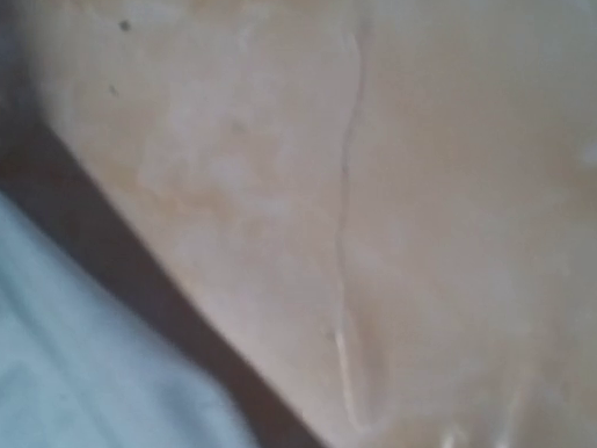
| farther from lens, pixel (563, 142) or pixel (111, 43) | Pixel (111, 43). |
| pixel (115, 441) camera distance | 119 millimetres. |
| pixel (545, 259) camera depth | 96 millimetres. |
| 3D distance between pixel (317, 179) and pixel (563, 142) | 46 millimetres. |
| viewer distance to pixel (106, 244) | 134 millimetres. |
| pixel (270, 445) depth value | 110 millimetres. |
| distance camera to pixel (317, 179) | 115 millimetres. |
